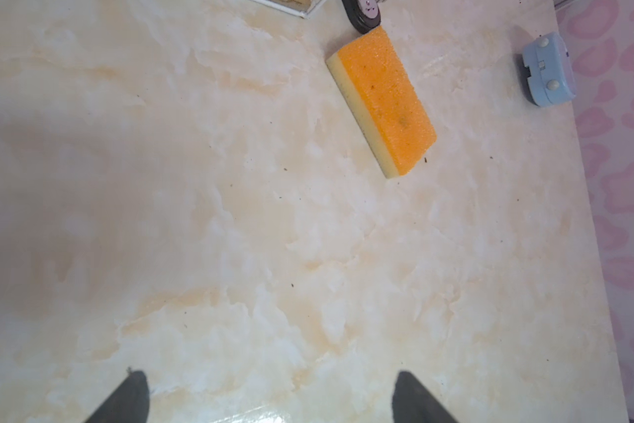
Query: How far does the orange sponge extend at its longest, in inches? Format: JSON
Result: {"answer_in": 5}
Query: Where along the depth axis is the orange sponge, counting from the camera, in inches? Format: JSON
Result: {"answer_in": 11}
